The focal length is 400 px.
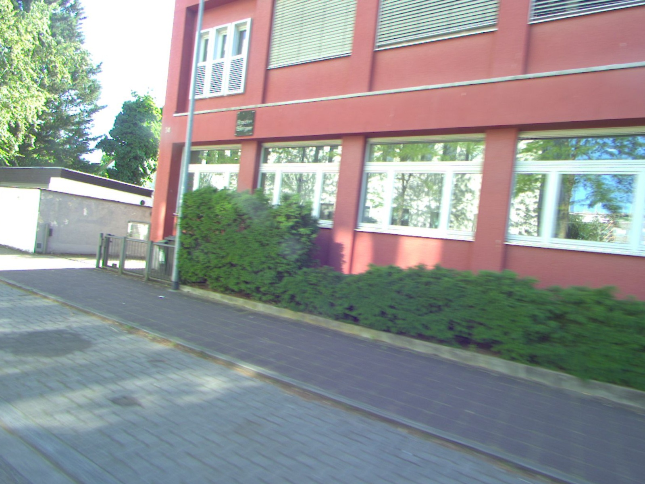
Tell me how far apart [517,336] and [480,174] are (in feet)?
10.8

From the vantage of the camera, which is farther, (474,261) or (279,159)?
(279,159)

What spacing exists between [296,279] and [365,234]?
2.05 m

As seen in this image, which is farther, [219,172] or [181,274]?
[219,172]

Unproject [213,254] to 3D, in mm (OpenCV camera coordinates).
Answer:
(-2219, 243, 8217)

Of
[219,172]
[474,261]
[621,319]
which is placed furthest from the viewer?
[219,172]

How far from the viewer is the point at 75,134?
24.4m

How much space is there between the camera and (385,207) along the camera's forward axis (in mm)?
8255

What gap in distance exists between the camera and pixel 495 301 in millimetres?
5265

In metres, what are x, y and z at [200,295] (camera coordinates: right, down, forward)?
(-2.54, 1.06, 8.37)

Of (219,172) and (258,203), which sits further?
(219,172)

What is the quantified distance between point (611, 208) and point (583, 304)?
7.63 m

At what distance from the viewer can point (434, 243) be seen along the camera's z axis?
7549mm

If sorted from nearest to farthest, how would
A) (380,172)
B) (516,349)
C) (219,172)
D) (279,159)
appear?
(516,349) < (380,172) < (219,172) < (279,159)

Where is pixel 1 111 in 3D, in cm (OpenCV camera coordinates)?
(-1403, -549, 1812)

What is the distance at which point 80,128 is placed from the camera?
25653mm

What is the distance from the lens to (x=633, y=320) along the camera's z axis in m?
4.52

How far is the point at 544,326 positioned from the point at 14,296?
27.1 feet

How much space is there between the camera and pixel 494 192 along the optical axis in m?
6.92

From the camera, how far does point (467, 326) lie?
5.41m

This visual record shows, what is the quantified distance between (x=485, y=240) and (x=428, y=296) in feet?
6.47

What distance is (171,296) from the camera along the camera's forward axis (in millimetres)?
8121

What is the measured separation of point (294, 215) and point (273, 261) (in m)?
0.90
